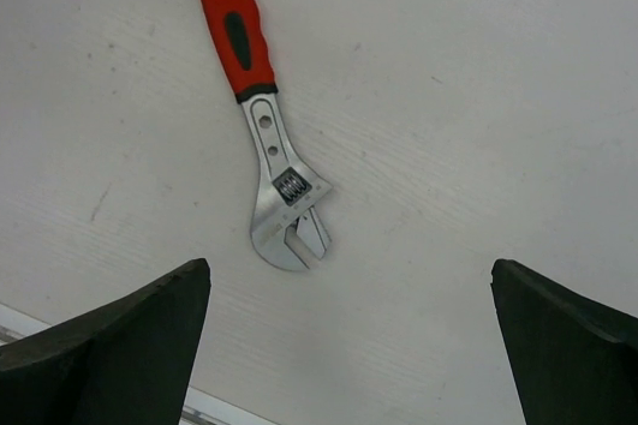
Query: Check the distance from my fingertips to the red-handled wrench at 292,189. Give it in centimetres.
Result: 17.6 centimeters
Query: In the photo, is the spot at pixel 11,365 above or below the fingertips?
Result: below
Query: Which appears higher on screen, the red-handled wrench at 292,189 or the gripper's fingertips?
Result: the red-handled wrench at 292,189
